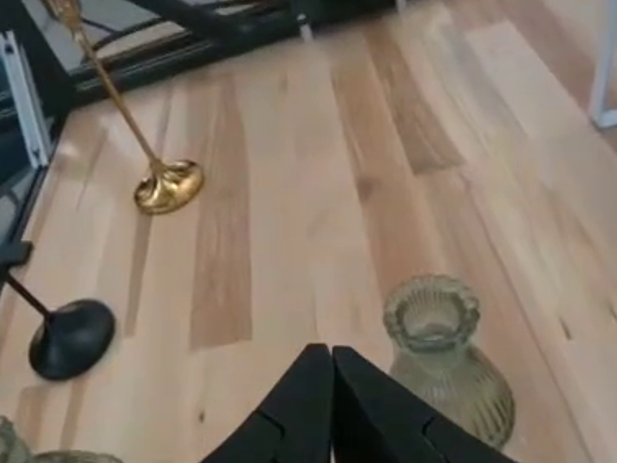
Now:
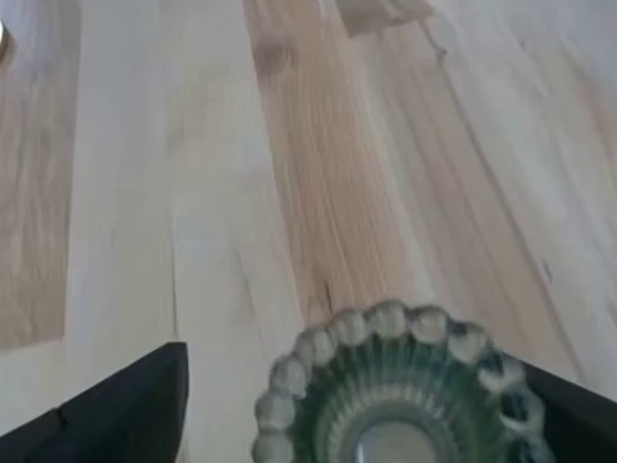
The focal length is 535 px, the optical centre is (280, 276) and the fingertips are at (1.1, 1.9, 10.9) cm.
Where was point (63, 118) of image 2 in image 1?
[241, 222]
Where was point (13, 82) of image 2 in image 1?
[209, 202]
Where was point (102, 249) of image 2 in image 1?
[271, 293]
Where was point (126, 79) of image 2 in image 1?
[279, 200]
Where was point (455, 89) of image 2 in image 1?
[476, 203]
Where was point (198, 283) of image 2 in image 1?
[329, 310]
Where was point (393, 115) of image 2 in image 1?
[439, 219]
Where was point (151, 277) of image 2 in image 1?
[301, 307]
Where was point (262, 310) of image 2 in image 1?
[366, 325]
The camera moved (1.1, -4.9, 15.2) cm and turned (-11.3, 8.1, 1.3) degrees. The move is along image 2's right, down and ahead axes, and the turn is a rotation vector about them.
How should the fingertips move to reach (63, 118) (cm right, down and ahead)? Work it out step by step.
Match in image 1: (241, 222)
Lens distortion: small
With the camera's turn undone = (241, 222) rotated by (11.3, -8.1, -1.3) degrees = (158, 111)
Parallax in x = 158 - 63 = 95 px
Pixels from centre = 158 - 280 = -122 px
Depth = (focal length × move right - pixels from centre × move ahead) / parallax = (535 × 1.1 - (-122) × 15.2) / 95 = (588.5 - (-1854.4)) / 95 = 2442.9 / 95 = 25.7 cm
Right of the camera = (x - centre x) × depth / focal length = (63 - 280) × 25.7 / 535 = -10.4 cm
Down from the camera = (y - centre y) × depth / focal length = (118 - 276) × 25.7 / 535 = -7.6 cm
Offset = (right, down, depth) - fingertips = (-10.4, -7.6, 25.7) - (1.1, 1.9, 10.9) = (-11.5, -9.5, 14.8) cm
If I closed now, would that point be between the fingertips? no
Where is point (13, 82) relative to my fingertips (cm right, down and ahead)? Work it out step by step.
Match in image 1: (209, 202)
Lens distortion: small
With the camera's turn undone = (209, 202) rotated by (11.3, -8.1, -1.3) degrees = (121, 88)
Parallax in x = 121 - 13 = 108 px
Pixels from centre = 121 - 280 = -159 px
Depth = (focal length × move right - pixels from centre × move ahead) / parallax = (535 × 1.1 - (-159) × 15.2) / 108 = (588.5 - (-2416.8)) / 108 = 3005.3 / 108 = 27.8 cm
Right of the camera ≈ -14.0 cm
Down from the camera ≈ -10.2 cm
Offset = (right, down, depth) - fingertips = (-14.0, -10.2, 27.8) - (1.1, 1.9, 10.9) = (-15.1, -12.1, 16.9) cm
If I closed now, would that point be between the fingertips? no
